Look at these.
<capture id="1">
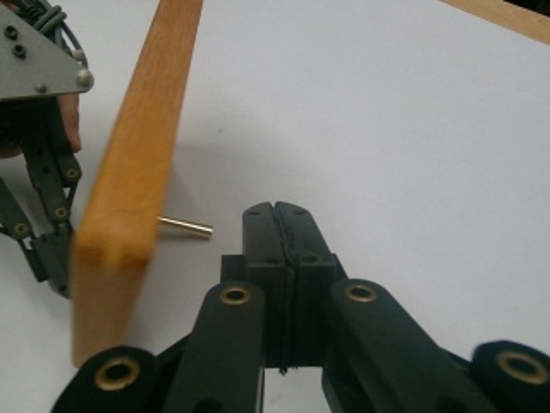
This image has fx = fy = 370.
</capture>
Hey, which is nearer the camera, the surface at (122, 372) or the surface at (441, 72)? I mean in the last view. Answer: the surface at (122, 372)
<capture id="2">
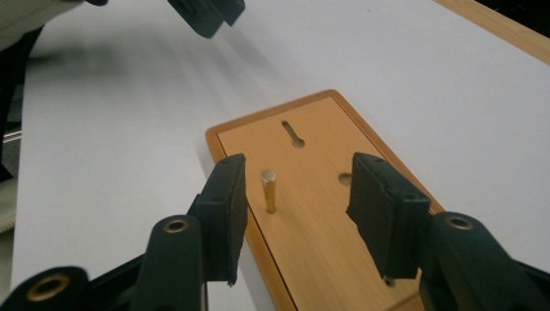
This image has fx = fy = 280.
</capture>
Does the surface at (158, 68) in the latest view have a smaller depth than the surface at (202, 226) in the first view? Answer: no
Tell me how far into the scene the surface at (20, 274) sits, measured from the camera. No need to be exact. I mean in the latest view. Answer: 18 cm
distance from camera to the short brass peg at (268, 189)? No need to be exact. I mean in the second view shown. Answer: 18 cm
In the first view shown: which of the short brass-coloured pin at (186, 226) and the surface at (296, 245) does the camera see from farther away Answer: the short brass-coloured pin at (186, 226)
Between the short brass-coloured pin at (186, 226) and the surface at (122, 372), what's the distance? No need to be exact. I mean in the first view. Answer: 18 cm
